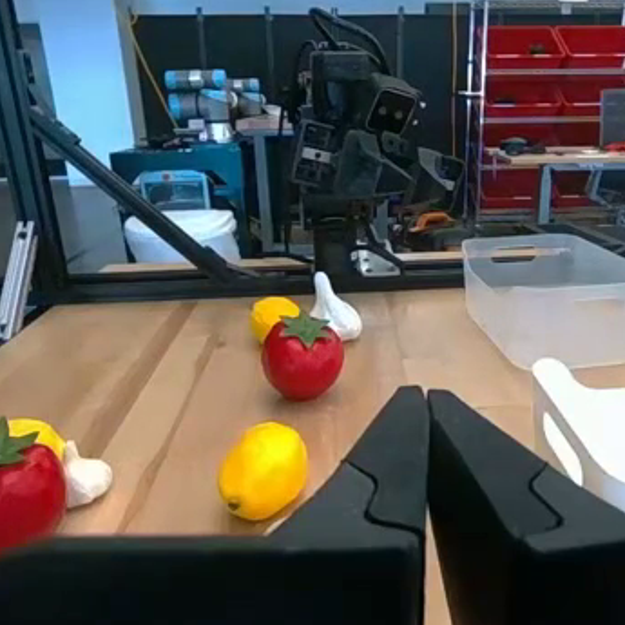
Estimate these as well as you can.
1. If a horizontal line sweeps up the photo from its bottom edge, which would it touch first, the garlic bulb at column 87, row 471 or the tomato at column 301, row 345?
The garlic bulb
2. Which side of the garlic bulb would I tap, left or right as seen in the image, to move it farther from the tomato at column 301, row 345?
Right
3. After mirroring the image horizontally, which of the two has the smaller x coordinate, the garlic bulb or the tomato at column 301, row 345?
The tomato
